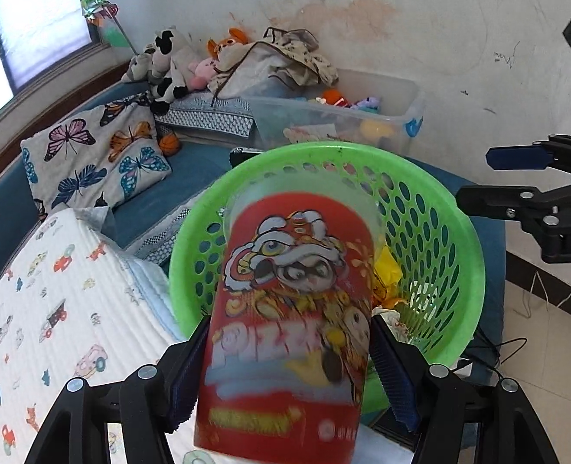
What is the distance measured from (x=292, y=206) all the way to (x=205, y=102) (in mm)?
933

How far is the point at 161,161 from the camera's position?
887 millimetres

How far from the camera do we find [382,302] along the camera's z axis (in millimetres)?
293

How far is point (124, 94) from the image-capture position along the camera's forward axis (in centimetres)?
90.9

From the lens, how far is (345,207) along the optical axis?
0.116 meters

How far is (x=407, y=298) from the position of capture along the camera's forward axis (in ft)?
0.976

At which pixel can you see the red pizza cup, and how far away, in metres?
(292, 329), 0.077 metres

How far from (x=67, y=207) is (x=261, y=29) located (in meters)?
0.920

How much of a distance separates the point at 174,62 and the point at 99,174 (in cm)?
52.6

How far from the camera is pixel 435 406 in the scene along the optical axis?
5.1 centimetres

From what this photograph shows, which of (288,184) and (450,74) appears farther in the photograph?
(450,74)

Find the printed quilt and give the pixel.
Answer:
(30, 303)

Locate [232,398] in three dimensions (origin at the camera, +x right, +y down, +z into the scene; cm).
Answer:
(-1.6, 4.9, 6.7)

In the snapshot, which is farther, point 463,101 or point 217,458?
point 463,101

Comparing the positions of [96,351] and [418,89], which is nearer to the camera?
[96,351]

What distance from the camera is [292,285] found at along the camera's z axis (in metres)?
0.086

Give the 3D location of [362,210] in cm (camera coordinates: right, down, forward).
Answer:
(3.7, -1.1, 12.4)

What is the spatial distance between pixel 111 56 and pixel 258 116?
5.063 feet

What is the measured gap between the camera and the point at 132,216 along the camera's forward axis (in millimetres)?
771
